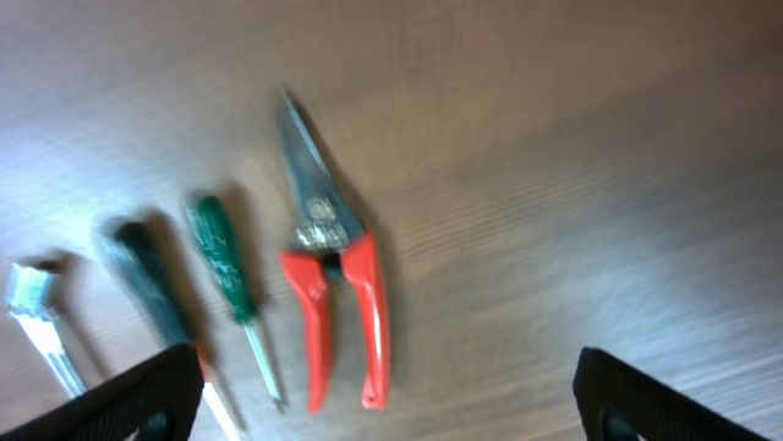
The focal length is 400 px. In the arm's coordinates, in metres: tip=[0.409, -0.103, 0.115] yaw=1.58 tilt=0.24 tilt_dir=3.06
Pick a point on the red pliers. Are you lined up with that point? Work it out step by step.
Red pliers: at (333, 252)
Where the gripper would land: (383, 241)
Offset right in the picture ~ -0.027 m
Offset up in the picture ~ -0.004 m
Picture right, in the arm's axes = (cos(yaw), sin(yaw)) = (cos(1.58), sin(1.58)) = (-0.009, 1.000)
Picture up, in the arm's axes = (-sin(yaw), cos(yaw)) = (-1.000, -0.009)
Move = offset right * picture right + offset up * picture up = -0.027 * (-0.009, 1.000) + (-0.004) * (-1.000, -0.009) = (0.004, -0.027) m
Target = tip + move = (0.409, -0.103) + (0.004, -0.027) = (0.413, -0.130) m
Length of the move = sqrt(0.004**2 + (-0.027)**2) = 0.027 m
Lined up (within 0.02 m)? 0.027 >= 0.02, so no
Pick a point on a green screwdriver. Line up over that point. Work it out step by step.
Green screwdriver: at (211, 224)
Where the gripper would land: (383, 241)
Offset right in the picture ~ -0.087 m
Offset up in the picture ~ 0.012 m
Picture right, in the arm's axes = (cos(yaw), sin(yaw)) = (cos(1.58), sin(1.58)) = (-0.009, 1.000)
Picture up, in the arm's axes = (-sin(yaw), cos(yaw)) = (-1.000, -0.009)
Move = offset right * picture right + offset up * picture up = -0.087 * (-0.009, 1.000) + 0.012 * (-1.000, -0.009) = (-0.011, -0.087) m
Target = tip + move = (0.409, -0.103) + (-0.011, -0.087) = (0.398, -0.190) m
Length of the move = sqrt((-0.011)**2 + (-0.087)**2) = 0.088 m
Lined up before moving (within 0.02 m)? 0.088 >= 0.02, so no
